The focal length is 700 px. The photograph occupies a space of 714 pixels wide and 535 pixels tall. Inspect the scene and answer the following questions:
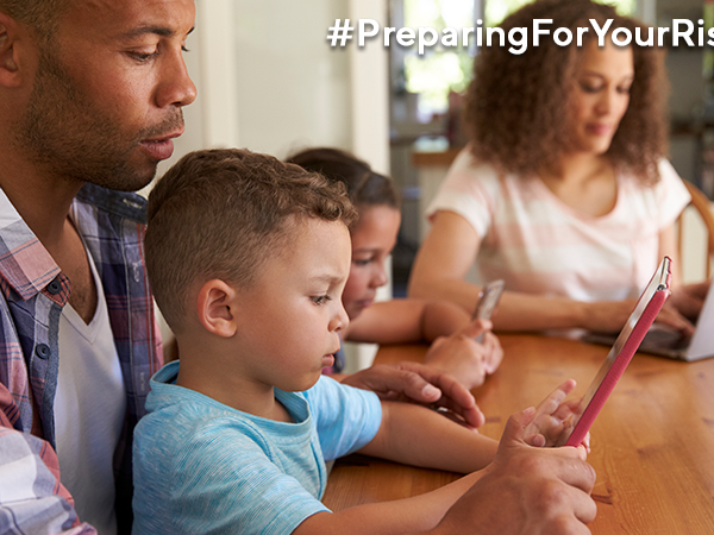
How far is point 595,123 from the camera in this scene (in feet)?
5.30

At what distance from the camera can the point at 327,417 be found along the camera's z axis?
0.80 meters

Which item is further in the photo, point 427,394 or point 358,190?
point 358,190

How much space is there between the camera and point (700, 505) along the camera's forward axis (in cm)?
68

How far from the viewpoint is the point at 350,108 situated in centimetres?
246

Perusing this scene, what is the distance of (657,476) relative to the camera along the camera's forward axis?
74 cm

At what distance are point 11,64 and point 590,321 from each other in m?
1.08

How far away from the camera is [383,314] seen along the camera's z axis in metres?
1.36

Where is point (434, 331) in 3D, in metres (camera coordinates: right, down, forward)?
(0.15, 0.12, 1.32)

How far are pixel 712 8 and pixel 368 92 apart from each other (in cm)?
308

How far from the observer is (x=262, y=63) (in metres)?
2.36

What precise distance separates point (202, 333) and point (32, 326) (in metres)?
0.17

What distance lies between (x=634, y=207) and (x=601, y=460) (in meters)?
1.06

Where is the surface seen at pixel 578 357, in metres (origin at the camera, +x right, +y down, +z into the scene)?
(0.38, 0.15, 1.19)

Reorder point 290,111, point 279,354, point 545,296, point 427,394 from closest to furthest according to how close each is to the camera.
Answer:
point 279,354 < point 427,394 < point 545,296 < point 290,111

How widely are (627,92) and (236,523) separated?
159 centimetres

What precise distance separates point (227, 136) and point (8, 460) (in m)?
1.84

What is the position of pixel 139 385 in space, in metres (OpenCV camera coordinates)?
(-0.28, 0.15, 0.89)

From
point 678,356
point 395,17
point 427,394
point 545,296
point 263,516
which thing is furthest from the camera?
point 395,17

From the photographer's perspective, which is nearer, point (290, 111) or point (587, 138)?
point (587, 138)

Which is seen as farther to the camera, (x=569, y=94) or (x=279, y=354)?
(x=569, y=94)

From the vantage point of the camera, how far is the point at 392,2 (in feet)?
17.7

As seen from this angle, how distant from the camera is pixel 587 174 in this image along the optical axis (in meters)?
1.74
